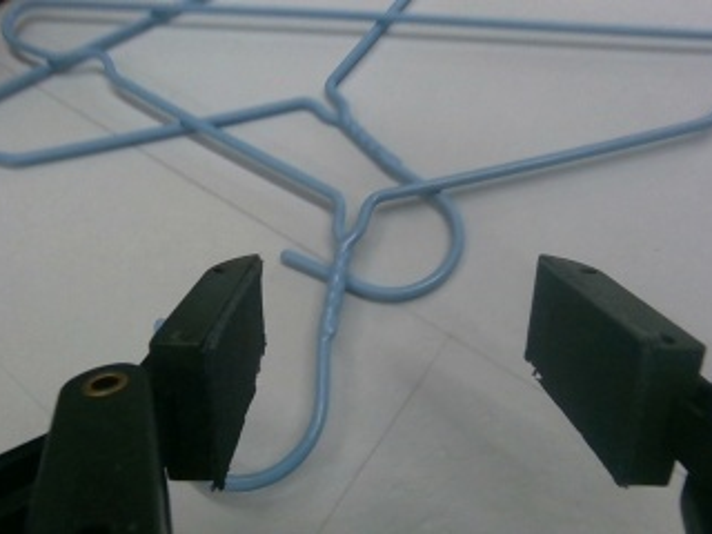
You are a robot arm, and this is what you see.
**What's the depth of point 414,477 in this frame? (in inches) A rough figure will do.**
approx. 5 inches

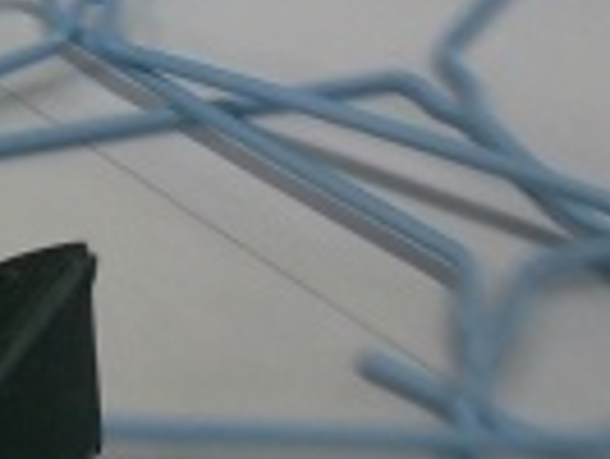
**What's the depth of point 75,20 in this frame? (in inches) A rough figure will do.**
approx. 10 inches

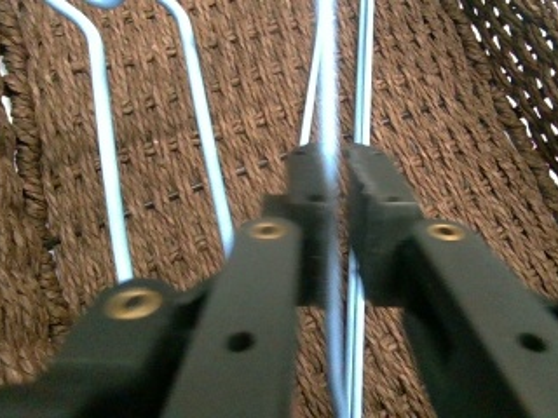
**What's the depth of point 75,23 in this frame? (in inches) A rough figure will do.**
approx. 8 inches

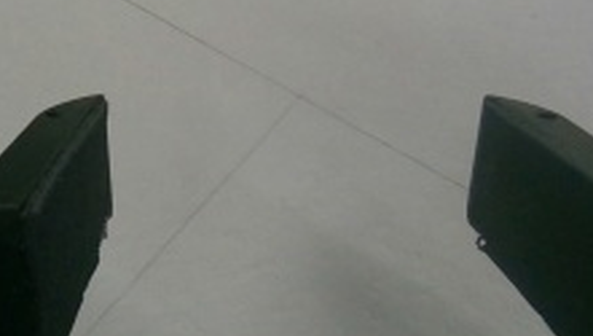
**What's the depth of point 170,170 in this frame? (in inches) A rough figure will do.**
approx. 6 inches

